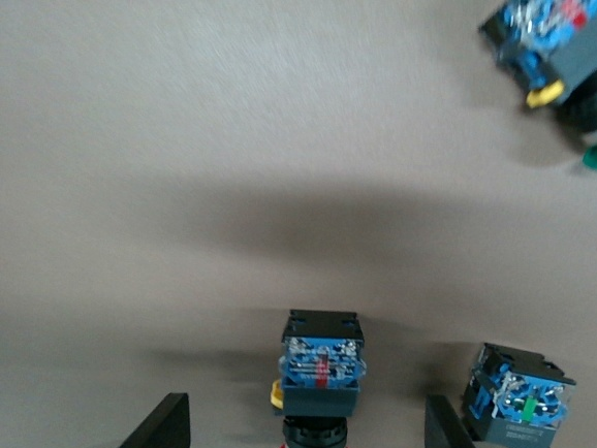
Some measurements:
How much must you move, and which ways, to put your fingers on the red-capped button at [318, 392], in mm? 4 mm to the right, 0 mm up, 10 mm forward.
